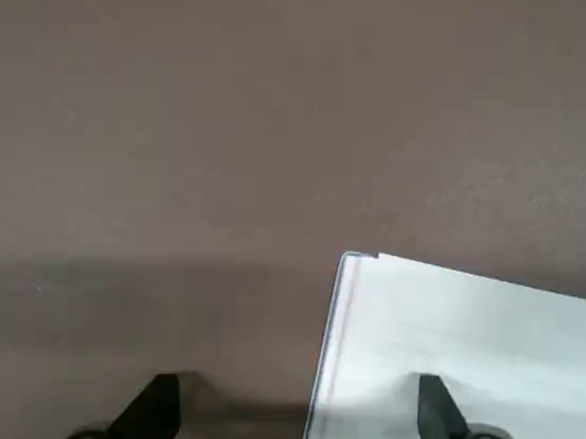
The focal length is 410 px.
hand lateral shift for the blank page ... right 0.09 meters
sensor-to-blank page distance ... 0.14 meters
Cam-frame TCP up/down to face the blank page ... up
